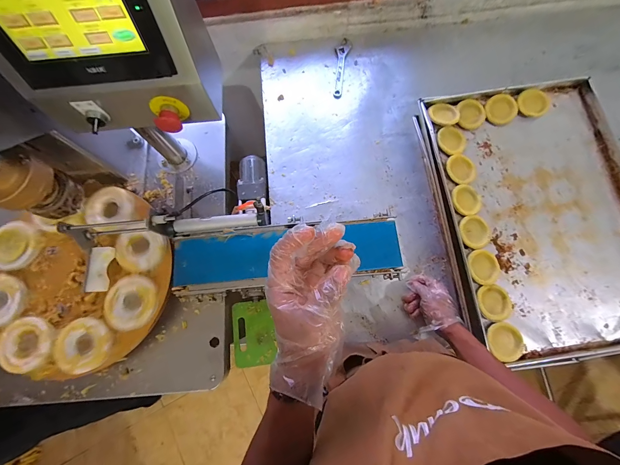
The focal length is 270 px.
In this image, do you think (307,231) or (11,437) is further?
(11,437)

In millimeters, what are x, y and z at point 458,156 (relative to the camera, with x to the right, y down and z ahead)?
(339, -173, 617)

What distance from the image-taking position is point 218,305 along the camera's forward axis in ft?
1.947

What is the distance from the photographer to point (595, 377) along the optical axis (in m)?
1.185

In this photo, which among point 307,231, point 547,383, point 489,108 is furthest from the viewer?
point 547,383

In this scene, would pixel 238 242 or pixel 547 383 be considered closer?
pixel 238 242

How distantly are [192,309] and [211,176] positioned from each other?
320mm

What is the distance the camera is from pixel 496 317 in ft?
1.762

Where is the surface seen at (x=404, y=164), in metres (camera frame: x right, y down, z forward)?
(0.246, -0.177, 0.700)

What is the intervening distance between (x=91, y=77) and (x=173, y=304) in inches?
16.87

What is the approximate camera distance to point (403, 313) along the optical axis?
0.618 metres

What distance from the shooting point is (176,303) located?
590mm

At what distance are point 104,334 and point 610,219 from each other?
1090 millimetres

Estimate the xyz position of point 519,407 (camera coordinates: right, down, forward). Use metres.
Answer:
(0.206, 0.172, 0.265)

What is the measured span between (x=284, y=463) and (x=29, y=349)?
1.838ft

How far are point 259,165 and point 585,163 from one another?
2.571ft

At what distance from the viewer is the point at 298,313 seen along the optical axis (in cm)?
23.9

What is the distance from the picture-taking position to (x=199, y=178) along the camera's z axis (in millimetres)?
673

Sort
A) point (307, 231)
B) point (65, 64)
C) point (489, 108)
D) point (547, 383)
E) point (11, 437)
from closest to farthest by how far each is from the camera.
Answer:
point (307, 231) < point (65, 64) < point (489, 108) < point (11, 437) < point (547, 383)

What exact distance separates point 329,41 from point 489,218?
2.114 feet

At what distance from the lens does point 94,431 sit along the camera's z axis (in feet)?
3.988

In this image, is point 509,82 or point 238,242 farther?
point 509,82

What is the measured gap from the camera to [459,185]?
23.89 inches
